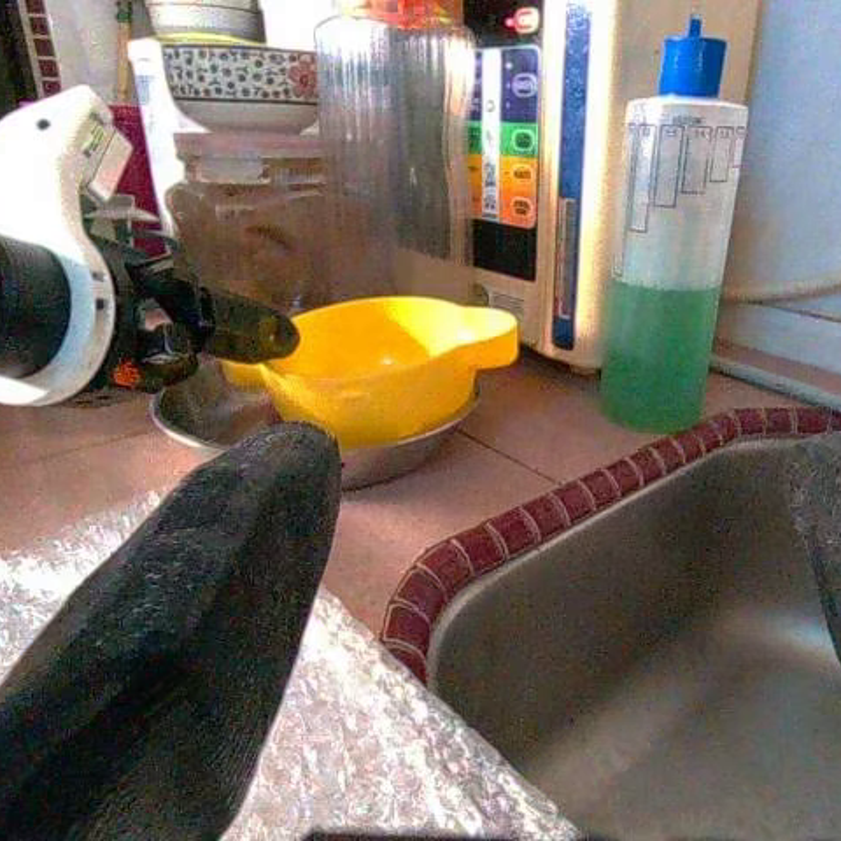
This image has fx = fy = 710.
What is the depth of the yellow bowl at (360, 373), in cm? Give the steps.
Actual size: about 12.0 cm
Edge pixels: (269, 392), (517, 343)
Size in pixels = sqrt((517 - 269)^2 + (392 - 343)^2) = 253 px
Distance from the camera = focal length * actual size / size in pixels = 710 * 12.0 / 253 = 33.7 cm
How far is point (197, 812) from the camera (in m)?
0.06
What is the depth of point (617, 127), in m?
0.38
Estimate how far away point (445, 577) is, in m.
0.28
